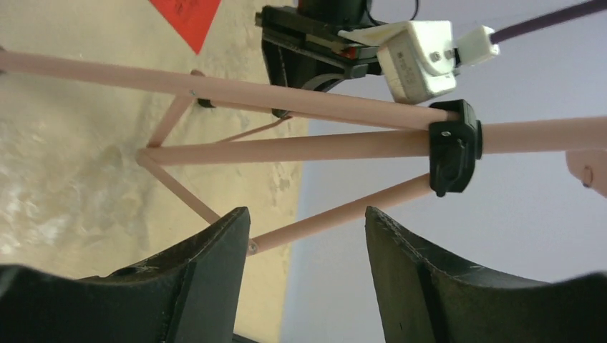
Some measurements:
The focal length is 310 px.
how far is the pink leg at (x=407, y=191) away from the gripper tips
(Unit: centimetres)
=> about 9.4 centimeters
